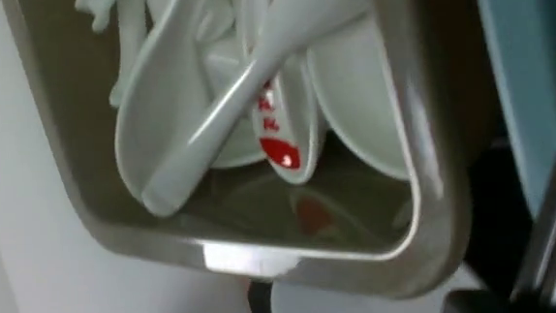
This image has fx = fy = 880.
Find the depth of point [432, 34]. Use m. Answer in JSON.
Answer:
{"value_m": 0.206}
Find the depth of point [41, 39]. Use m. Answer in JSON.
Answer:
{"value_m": 0.367}
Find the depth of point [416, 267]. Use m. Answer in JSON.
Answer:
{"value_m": 0.220}
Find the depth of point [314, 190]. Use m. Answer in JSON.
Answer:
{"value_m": 0.297}
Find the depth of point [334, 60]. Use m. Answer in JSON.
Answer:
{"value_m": 0.272}
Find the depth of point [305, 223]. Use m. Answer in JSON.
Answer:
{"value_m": 0.276}
